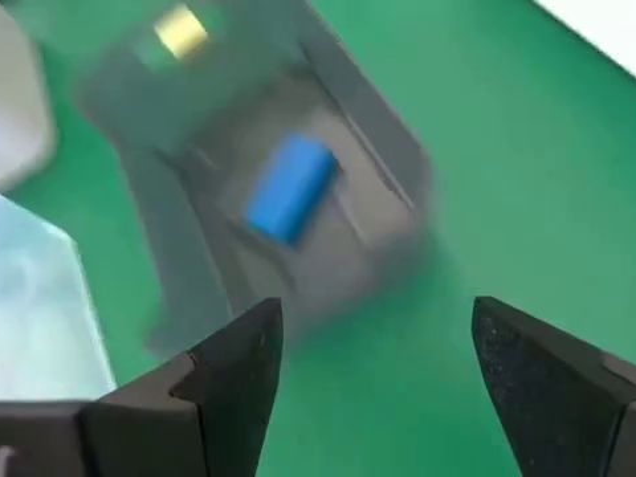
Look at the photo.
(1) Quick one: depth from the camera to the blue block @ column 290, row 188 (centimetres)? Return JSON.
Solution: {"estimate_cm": 24.4}
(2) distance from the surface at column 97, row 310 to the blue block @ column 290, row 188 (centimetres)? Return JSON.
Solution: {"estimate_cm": 15.8}
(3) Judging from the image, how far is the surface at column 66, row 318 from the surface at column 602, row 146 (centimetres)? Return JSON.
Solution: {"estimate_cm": 32.3}
